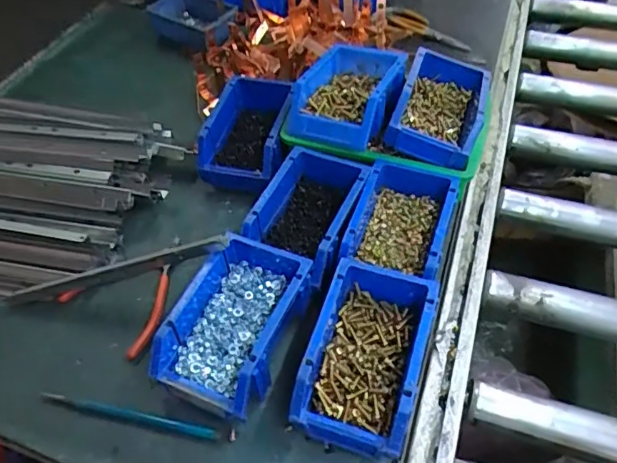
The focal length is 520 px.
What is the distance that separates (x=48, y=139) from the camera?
68.6 centimetres

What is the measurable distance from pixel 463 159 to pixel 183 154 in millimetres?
373

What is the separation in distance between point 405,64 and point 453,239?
0.748ft

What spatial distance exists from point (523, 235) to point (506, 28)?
702mm

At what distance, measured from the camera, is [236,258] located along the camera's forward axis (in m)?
0.555

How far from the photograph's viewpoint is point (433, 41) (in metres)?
0.922

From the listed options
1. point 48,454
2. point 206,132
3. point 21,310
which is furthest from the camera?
point 206,132

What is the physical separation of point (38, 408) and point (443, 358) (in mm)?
409

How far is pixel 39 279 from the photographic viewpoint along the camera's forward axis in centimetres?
58.8

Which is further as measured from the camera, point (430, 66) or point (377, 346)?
point (430, 66)

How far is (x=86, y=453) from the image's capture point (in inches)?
18.78

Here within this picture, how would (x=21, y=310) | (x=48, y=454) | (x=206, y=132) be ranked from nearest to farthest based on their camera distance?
(x=48, y=454)
(x=21, y=310)
(x=206, y=132)

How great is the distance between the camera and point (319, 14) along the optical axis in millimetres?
915

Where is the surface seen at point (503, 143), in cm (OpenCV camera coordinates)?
(28.7, -12.9, 76.7)

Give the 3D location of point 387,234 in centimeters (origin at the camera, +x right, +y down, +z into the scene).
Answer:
(9.0, 0.4, 59.5)

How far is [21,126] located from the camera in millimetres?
692

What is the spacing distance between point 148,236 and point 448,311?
369mm

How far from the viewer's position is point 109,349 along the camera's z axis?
54.2cm

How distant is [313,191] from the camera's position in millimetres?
653

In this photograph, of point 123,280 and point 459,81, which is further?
point 459,81

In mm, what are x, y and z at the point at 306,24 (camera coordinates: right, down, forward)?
(-4, -344, 865)

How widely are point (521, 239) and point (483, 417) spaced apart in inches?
41.46

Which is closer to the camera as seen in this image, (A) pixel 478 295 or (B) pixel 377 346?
(B) pixel 377 346
